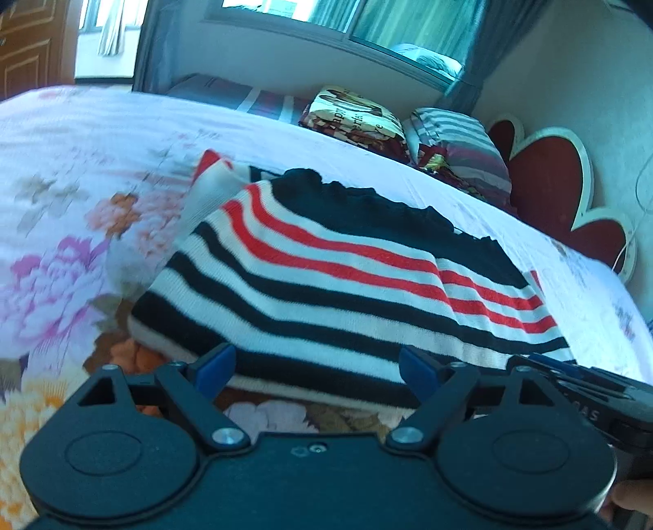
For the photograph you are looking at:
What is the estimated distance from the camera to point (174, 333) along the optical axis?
6.23 inches

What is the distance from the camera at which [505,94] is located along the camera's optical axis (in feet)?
4.991

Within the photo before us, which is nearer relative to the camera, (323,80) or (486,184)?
(486,184)

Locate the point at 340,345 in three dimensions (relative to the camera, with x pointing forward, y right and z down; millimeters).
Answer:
(204, 15, 47)

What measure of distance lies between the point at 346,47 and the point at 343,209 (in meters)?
1.724

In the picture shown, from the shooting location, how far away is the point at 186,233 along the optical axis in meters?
0.222

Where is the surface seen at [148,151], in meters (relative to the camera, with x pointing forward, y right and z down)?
(0.314, -0.214, -0.157)

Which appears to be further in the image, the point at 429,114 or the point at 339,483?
the point at 429,114

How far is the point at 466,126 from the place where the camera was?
1.395 meters

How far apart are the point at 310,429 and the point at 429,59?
8.212 ft

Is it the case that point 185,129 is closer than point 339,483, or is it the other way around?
point 339,483

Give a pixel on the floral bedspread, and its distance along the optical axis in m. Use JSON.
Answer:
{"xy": [61, 261], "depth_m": 0.178}

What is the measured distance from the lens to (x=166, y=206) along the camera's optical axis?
26.3 cm

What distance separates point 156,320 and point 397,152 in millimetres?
1309

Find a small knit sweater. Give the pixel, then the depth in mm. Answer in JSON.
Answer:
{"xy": [346, 281], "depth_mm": 245}

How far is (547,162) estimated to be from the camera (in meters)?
1.248

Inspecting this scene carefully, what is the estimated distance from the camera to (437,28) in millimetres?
1779

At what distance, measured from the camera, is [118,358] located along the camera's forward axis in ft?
0.511

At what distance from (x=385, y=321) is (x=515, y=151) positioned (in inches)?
75.55
